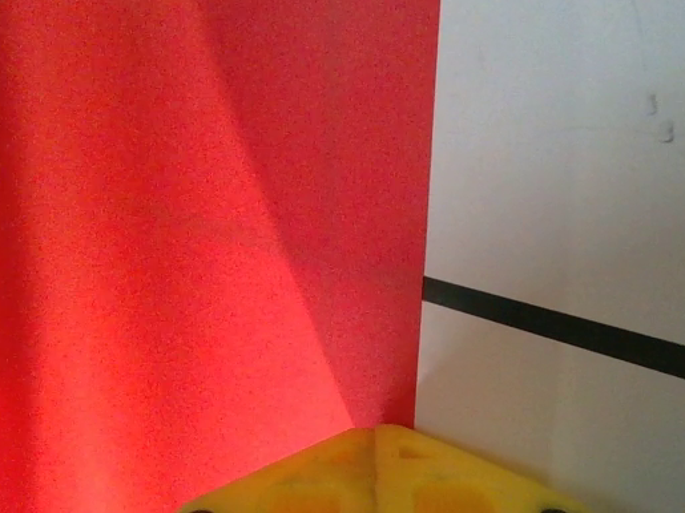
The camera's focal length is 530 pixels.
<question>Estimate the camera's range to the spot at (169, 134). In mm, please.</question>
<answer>Close to 123 millimetres.</answer>
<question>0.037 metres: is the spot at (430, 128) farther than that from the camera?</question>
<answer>Yes.</answer>
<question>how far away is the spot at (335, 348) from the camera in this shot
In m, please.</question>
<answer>About 0.097 metres.</answer>
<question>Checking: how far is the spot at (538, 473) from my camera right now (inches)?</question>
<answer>I'd estimate 2.9 inches.</answer>
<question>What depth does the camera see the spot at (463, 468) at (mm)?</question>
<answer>The depth is 73 millimetres.</answer>
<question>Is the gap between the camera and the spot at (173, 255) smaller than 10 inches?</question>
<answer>Yes.</answer>
